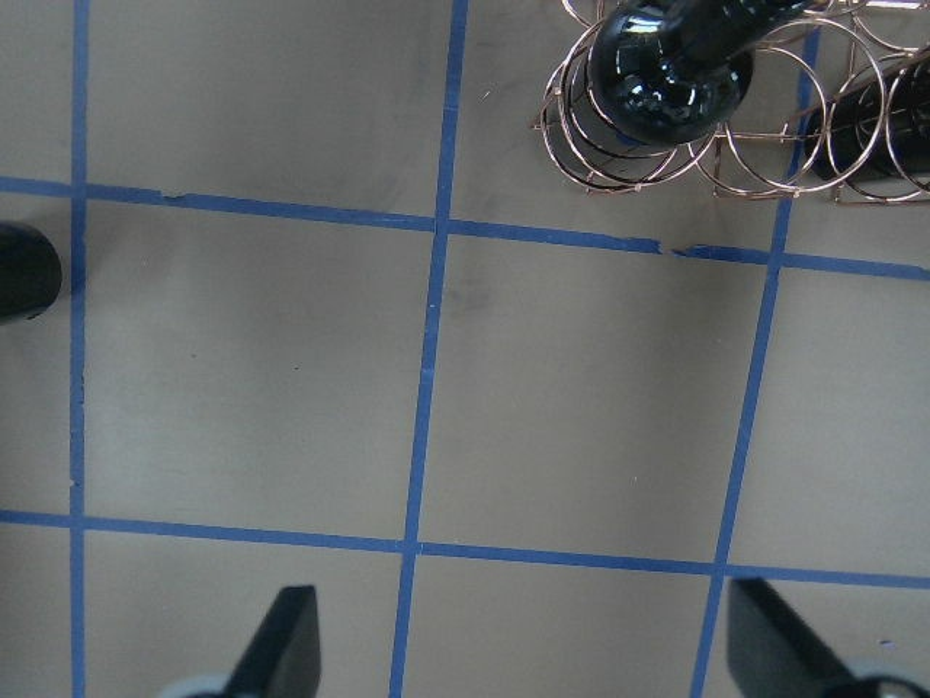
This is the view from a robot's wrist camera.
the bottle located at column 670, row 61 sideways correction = right: 7.0 cm
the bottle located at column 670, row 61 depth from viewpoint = 27.3 cm
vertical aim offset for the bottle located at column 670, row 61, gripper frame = up: 16.5 cm
